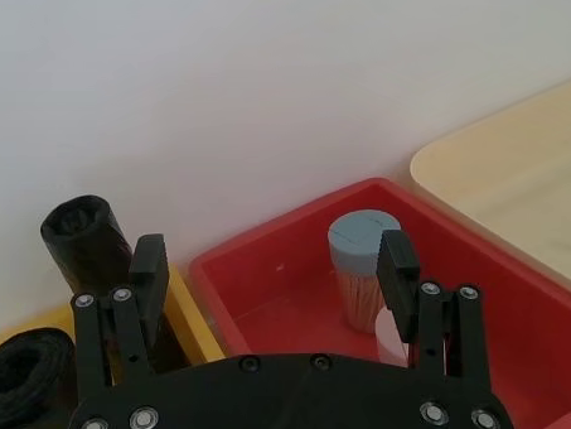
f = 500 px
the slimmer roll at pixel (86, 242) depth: 27.2 centimetres
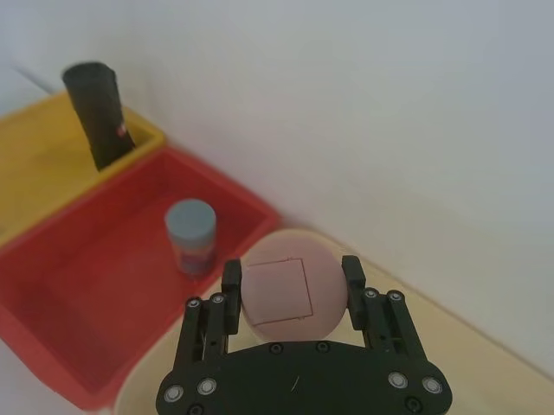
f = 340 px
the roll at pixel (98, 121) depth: 36.5 centimetres
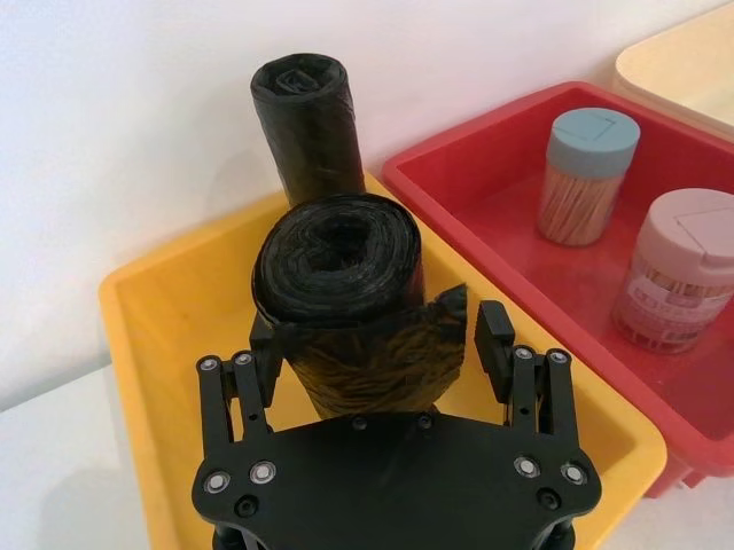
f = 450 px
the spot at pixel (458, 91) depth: 33.5 centimetres
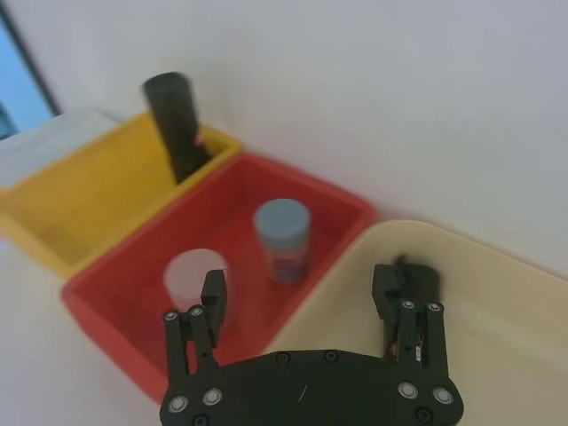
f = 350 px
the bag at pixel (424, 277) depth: 31.4 centimetres
